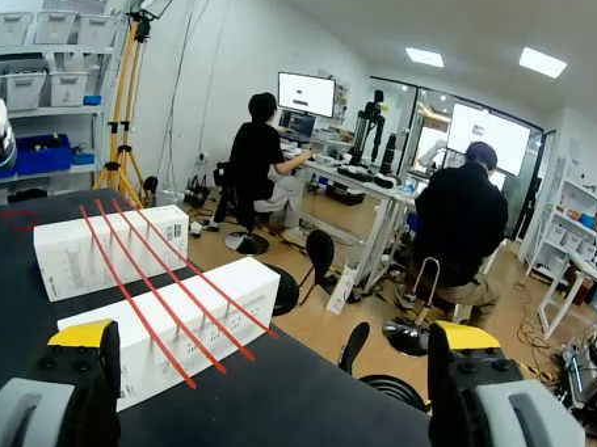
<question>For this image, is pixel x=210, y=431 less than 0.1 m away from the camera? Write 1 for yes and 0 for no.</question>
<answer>0</answer>
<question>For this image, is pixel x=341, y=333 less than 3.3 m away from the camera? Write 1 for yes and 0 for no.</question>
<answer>1</answer>
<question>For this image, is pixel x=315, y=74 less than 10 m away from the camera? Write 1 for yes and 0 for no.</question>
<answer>1</answer>
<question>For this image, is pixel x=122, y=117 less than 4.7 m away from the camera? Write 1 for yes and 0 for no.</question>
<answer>1</answer>
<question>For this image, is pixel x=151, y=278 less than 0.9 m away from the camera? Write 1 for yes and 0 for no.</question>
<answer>1</answer>
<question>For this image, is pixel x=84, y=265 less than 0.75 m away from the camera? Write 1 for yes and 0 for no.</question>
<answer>1</answer>
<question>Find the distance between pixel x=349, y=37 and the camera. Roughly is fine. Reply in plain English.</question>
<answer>The camera is 3.9 m from pixel x=349, y=37.</answer>
